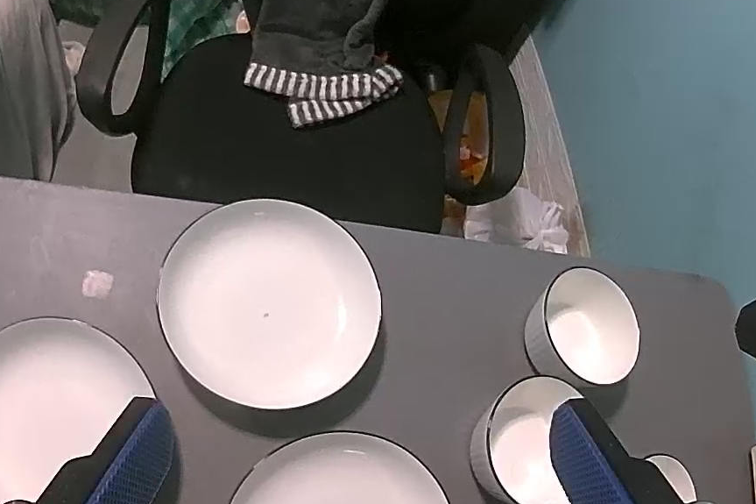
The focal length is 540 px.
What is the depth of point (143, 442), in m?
0.095
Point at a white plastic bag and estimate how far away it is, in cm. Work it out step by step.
Pixel: (519, 220)
Edge pixels: (467, 209), (562, 223)
Size in the image = √((562 - 467)² + (223 - 209)²) = 96 px
True size ≈ 17.7 cm
Depth = focal length × true size / size in the image = 540 × 17.7 / 96 = 99.6 cm
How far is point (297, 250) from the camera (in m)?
0.435
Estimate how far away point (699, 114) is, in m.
0.639
